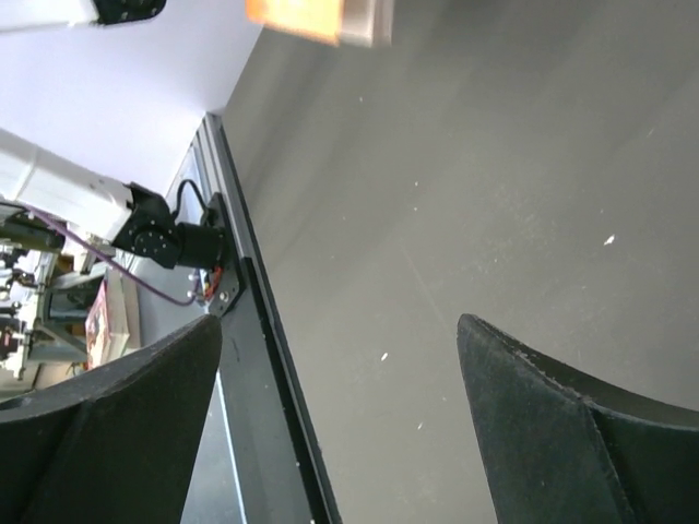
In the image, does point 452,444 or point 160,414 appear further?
point 452,444

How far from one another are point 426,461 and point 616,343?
0.506 feet

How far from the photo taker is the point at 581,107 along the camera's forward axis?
0.832ft

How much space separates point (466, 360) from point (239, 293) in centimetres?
45.3

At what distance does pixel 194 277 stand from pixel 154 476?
0.611 m

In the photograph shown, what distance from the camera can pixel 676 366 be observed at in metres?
0.201

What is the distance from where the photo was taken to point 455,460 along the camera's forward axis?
28.6 cm

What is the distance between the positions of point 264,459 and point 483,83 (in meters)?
0.420

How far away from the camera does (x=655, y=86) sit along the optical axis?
8.83 inches

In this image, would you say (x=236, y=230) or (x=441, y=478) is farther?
(x=236, y=230)

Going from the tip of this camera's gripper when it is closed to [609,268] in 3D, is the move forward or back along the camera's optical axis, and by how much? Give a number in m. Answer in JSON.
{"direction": "forward", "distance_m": 0.080}

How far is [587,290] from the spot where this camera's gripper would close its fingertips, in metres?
0.162

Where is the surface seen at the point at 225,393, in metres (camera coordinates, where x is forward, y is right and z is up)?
(0.551, -0.160, -0.165)

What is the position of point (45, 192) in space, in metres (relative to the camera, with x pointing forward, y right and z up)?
(0.451, -0.324, 0.078)

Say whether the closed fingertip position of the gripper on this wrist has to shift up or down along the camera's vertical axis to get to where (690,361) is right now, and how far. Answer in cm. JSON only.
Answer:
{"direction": "down", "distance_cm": 2.5}

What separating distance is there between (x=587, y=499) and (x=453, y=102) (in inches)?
12.26

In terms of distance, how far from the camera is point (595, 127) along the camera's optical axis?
0.245 m

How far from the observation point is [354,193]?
0.412 metres

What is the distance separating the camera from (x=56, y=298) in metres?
2.811

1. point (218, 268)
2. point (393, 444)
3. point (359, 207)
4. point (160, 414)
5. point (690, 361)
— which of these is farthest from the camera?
point (218, 268)

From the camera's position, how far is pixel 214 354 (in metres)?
0.139

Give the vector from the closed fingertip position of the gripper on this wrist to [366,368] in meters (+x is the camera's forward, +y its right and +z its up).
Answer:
(0.217, 0.018, -0.068)

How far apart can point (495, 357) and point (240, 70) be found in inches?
30.45

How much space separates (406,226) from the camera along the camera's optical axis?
0.352 m

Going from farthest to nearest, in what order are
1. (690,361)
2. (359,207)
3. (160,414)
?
(359,207) → (690,361) → (160,414)

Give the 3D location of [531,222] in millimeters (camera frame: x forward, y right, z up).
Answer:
(268, 115, 27)

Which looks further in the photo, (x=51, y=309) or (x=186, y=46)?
(x=51, y=309)
